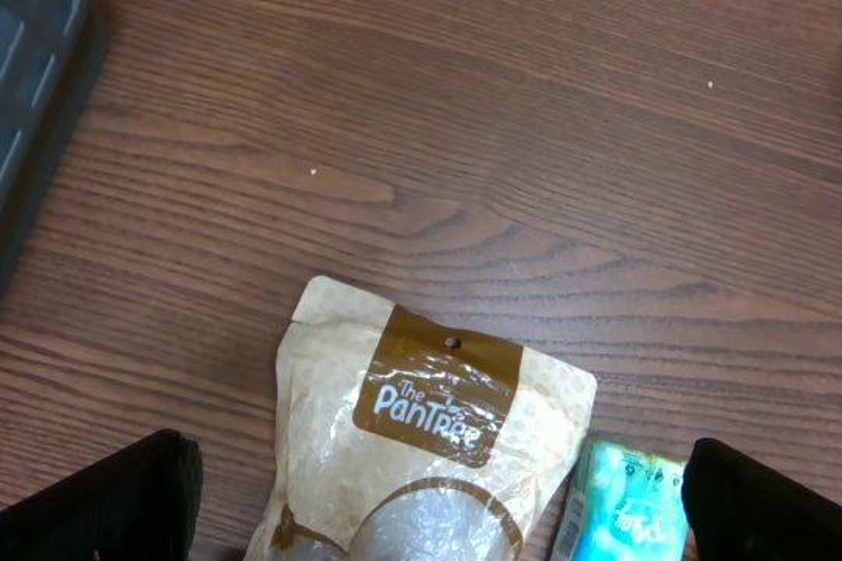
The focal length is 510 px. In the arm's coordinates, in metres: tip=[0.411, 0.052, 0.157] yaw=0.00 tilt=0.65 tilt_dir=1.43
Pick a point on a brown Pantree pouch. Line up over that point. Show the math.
Brown Pantree pouch: at (434, 415)
Where the gripper would land: (404, 411)
Gap right in the picture ≈ 0.014 m
Gap up in the picture ≈ -0.002 m
Picture right, in the arm's axes = (cos(yaw), sin(yaw)) = (cos(0.00), sin(0.00)) = (1.000, 0.000)
Picture up, in the arm's axes = (-sin(yaw), cos(yaw)) = (0.000, 1.000)
Move = gap right × picture right + gap up × picture up = 0.014 × (1.000, 0.000) + (-0.002) × (0.000, 1.000) = (0.014, -0.002) m
Target = tip + move = (0.411, 0.052) + (0.014, -0.002) = (0.425, 0.050) m
Distance to move = √(0.014² + (-0.002)²) = 0.014 m
Lined up before moving (within 0.02 m)? 0.014 < 0.02, so yes
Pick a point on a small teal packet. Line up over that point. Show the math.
Small teal packet: at (626, 524)
Where the gripper would land: (404, 411)
Gap right in the picture ≈ 0.102 m
Gap up in the picture ≈ -0.051 m
Picture right, in the arm's axes = (cos(yaw), sin(yaw)) = (cos(0.00), sin(0.00)) = (1.000, 0.000)
Picture up, in the arm's axes = (-sin(yaw), cos(yaw)) = (0.000, 1.000)
Move = gap right × picture right + gap up × picture up = 0.102 × (1.000, 0.000) + (-0.051) × (0.000, 1.000) = (0.102, -0.051) m
Target = tip + move = (0.411, 0.052) + (0.102, -0.051) = (0.513, 0.001) m
Distance to move = √(0.102² + (-0.051)²) = 0.114 m
Lined up before moving (within 0.02 m)? 0.114 ≥ 0.02, so no
